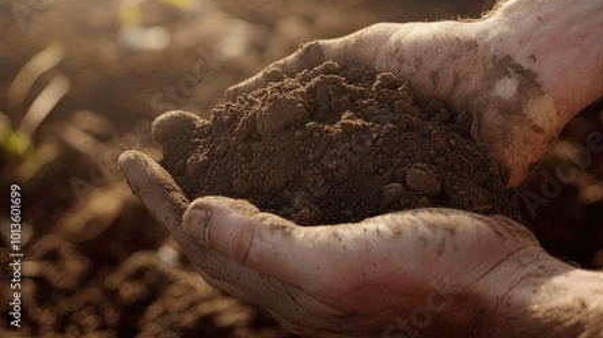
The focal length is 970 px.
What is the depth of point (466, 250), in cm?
37.9
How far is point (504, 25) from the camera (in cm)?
45.0
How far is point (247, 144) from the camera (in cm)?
42.7
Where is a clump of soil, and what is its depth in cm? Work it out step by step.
Position in the image: (337, 152)
Opposite edges: (166, 141), (505, 171)
Apparent size = sqrt((505 - 166)^2 + (171 - 141)^2) = 340 px
True size ≈ 14.5 cm
Depth = focal length * true size / apparent size = 970 * 14.5 / 340 = 41.4 cm
